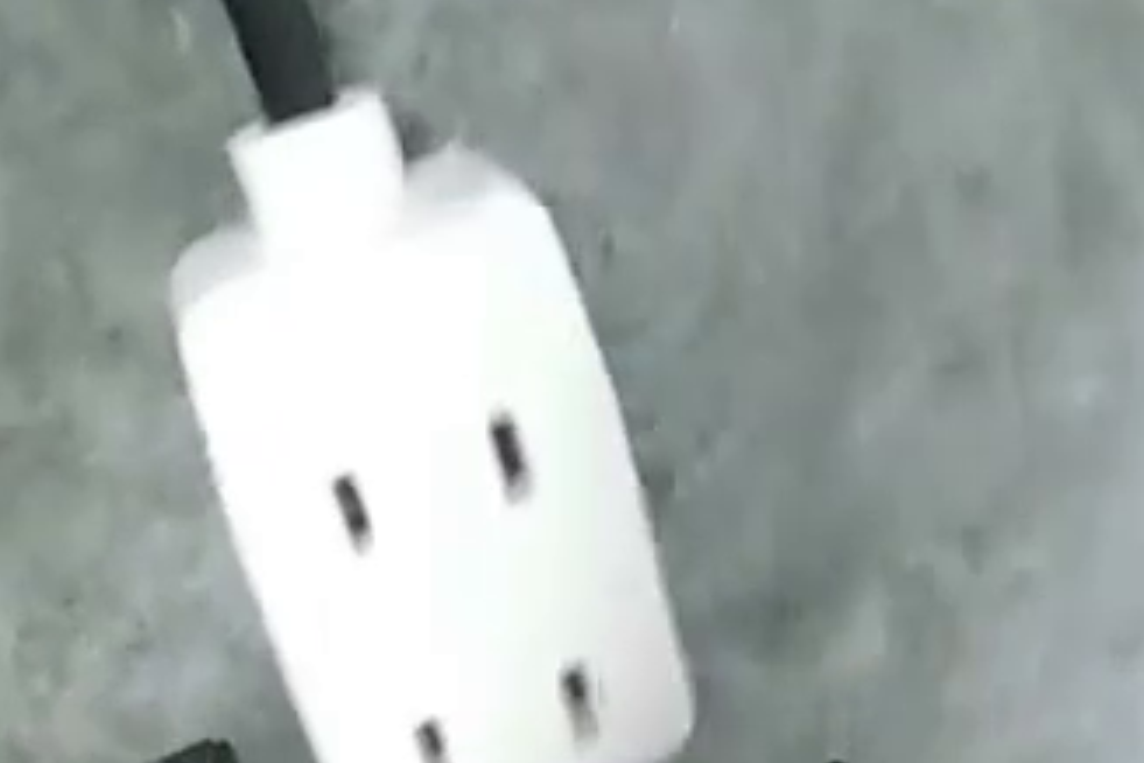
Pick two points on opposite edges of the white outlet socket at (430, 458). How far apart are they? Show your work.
Actual size ~ 3.0 cm
Edges: (231, 530), (613, 393)
Size in pixels = sqrt((613 - 231)**2 + (530 - 393)**2) = 406 px
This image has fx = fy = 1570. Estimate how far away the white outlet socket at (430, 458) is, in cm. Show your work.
Distance from the camera = focal length * actual size / size in pixels = 1570 * 3.0 / 406 = 11.6 cm
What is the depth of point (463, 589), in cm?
12.0
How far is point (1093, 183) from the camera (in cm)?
13.5
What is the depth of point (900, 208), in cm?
13.4
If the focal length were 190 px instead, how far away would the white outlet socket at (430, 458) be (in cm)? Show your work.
Distance from the camera = focal length * actual size / size in pixels = 190 * 3.0 / 406 = 1.4 cm
